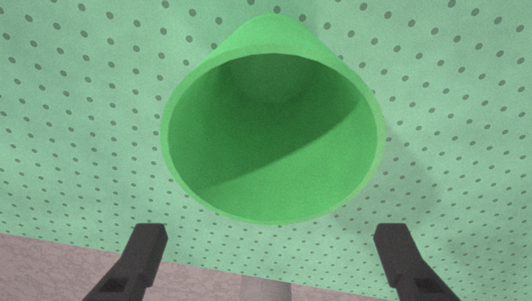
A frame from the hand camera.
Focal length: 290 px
<question>If the jaws kept going straight ahead, would they pass within 1 centimeter of the cup? Reply YES or NO.</question>
<answer>NO.</answer>
<question>How far would the fingers have to move in a straight line to touch the surface at (167, 67) (centimeters)? Reply in plain English.</question>
<answer>roughly 14.9 centimeters</answer>
<question>Determine the axial distance between the fingertips and the cup. Report lengths in centimeters. Reply in plain English.</question>
<answer>I'd say 10.2 centimeters.</answer>
